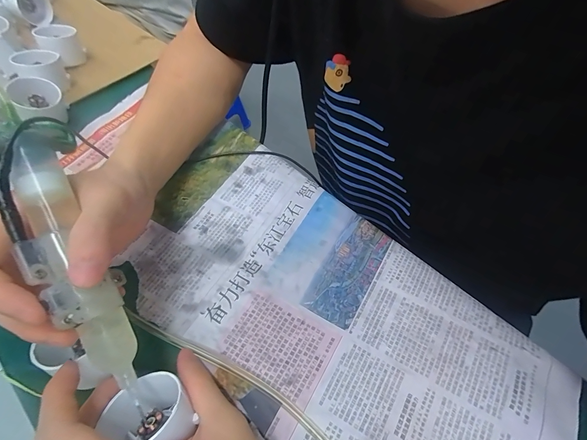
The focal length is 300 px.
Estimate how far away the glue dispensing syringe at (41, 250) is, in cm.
17.7
